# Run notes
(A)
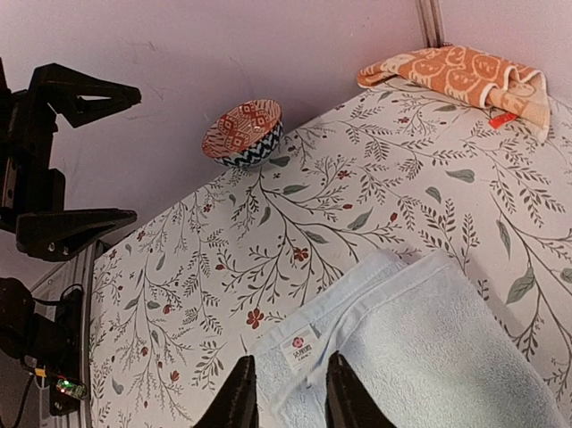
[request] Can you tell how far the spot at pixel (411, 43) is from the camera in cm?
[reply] Approx. 47.0 cm
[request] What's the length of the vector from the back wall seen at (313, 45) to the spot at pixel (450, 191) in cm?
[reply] Approx. 31.0 cm
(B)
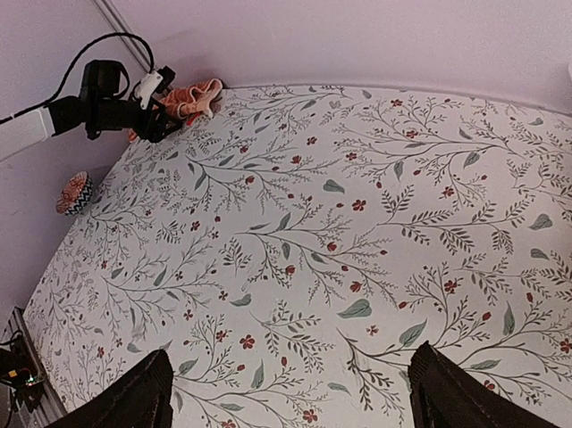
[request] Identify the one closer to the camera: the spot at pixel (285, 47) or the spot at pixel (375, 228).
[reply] The spot at pixel (375, 228)
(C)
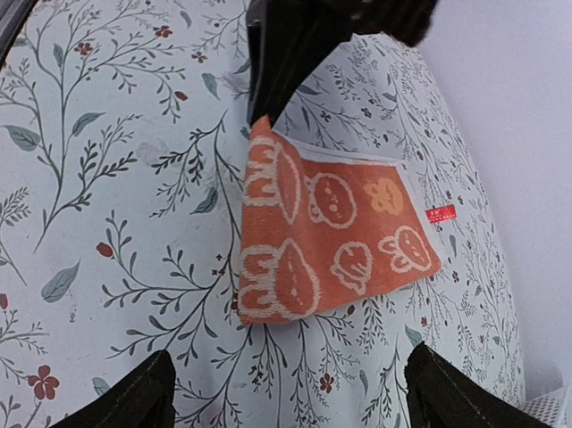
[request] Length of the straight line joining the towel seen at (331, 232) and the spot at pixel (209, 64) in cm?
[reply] Approx. 18.2 cm
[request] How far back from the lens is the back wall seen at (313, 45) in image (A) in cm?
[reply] Approx. 42.4 cm
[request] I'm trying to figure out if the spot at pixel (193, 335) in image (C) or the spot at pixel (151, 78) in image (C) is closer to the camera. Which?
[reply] The spot at pixel (193, 335) in image (C)
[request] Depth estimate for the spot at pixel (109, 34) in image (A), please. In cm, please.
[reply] Approx. 30.7 cm
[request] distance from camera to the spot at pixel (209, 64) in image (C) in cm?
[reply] Approx. 24.6 cm
